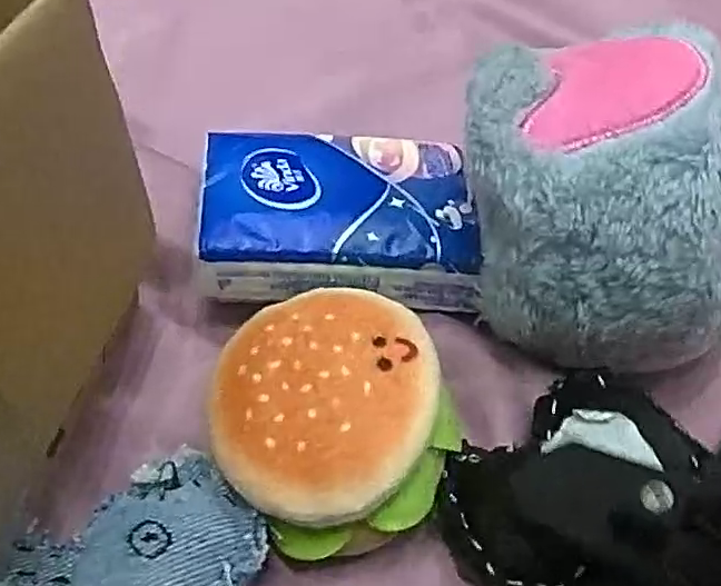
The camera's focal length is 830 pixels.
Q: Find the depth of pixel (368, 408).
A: about 0.158 metres
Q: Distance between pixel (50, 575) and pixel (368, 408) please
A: about 0.070 metres
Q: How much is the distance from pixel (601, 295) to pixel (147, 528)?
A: about 0.104 metres
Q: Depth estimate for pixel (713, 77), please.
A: about 0.175 metres
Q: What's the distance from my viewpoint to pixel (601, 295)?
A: about 0.170 metres
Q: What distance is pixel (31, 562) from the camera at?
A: about 0.147 metres
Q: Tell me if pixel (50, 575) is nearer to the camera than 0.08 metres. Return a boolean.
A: false
